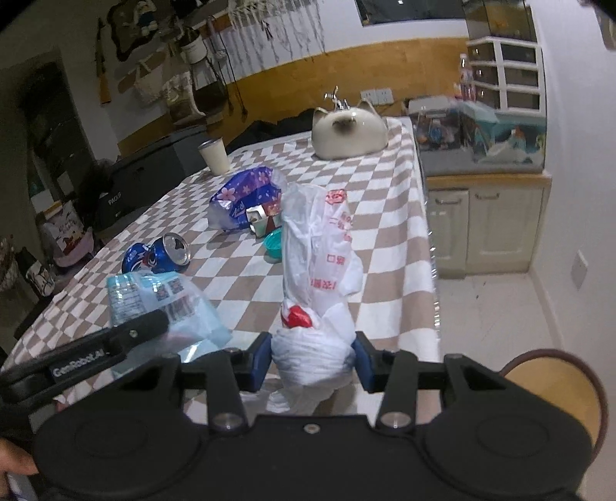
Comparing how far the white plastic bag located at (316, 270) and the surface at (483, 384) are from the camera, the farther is the white plastic bag located at (316, 270).
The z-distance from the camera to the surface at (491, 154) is 88.8 cm.
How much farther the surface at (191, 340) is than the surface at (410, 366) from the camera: 12.2 cm.
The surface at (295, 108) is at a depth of 148.8 cm.
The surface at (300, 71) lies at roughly 134.4 cm from the camera.
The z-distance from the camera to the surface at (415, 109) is 106.3 cm.
